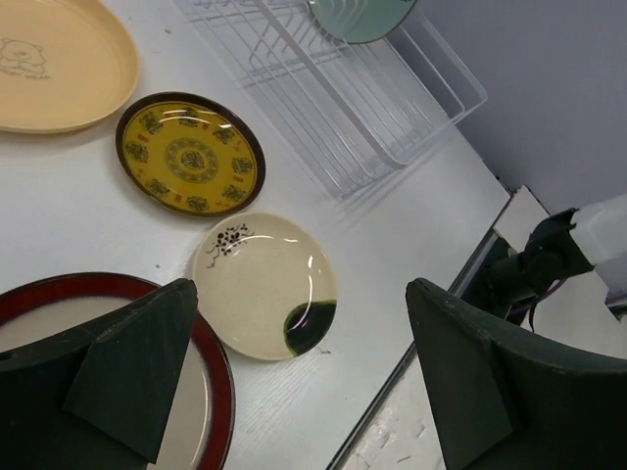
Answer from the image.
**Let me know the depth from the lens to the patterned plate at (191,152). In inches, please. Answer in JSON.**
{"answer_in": 15.9}

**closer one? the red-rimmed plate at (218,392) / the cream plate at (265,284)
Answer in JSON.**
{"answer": "red-rimmed plate"}

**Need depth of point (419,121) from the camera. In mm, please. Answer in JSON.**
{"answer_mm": 670}

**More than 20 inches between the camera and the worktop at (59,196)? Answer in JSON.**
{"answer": false}

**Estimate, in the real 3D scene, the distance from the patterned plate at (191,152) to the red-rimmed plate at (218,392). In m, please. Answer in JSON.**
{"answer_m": 0.242}

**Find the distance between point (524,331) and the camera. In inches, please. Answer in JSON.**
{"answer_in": 3.5}

